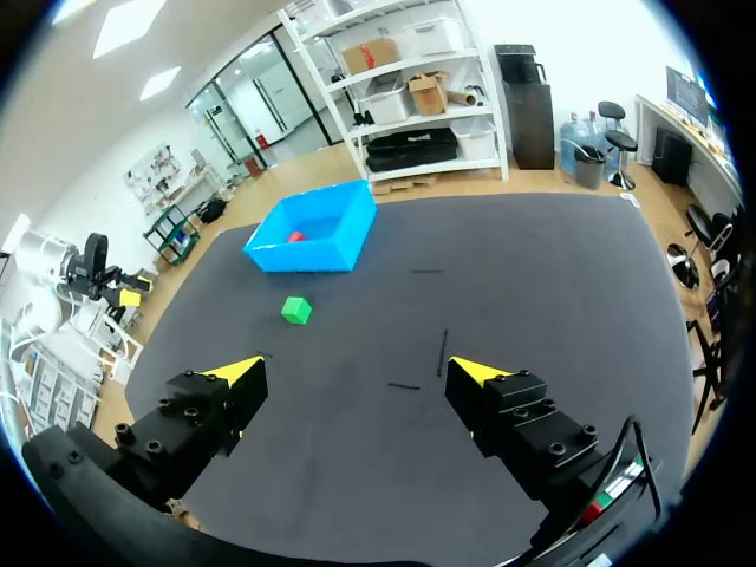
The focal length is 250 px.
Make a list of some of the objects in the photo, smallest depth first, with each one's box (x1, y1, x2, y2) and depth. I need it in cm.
green cube: [281, 296, 312, 325]; 35.3 cm
blue plastic bin: [242, 180, 377, 272]; 51.7 cm
cardboard box: [409, 72, 449, 116]; 118.8 cm
white metal shelf: [348, 105, 493, 139]; 125.7 cm
white plastic box: [359, 72, 412, 124]; 131.0 cm
white plastic box: [450, 117, 496, 161]; 140.6 cm
white metal shelf: [369, 154, 502, 182]; 159.2 cm
black bag: [366, 128, 457, 172]; 173.9 cm
black bag: [196, 197, 227, 224]; 343.1 cm

